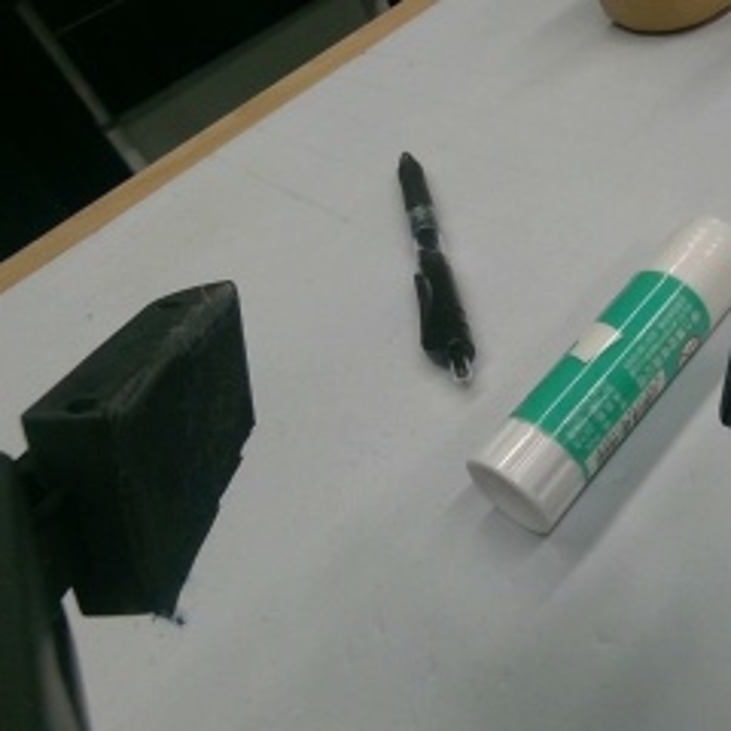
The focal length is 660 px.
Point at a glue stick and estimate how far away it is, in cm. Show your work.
Pixel: (610, 373)
Edge pixels: (581, 337), (654, 402)
Span in the image = sqrt((654 - 581)^2 + (402 - 337)^2) = 98 px
True span ≈ 2.5 cm
Depth = focal length * true span / span in the image = 660 * 2.5 / 98 = 16.8 cm
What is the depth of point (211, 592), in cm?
18.1
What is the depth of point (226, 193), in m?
0.349
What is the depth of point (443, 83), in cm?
35.8
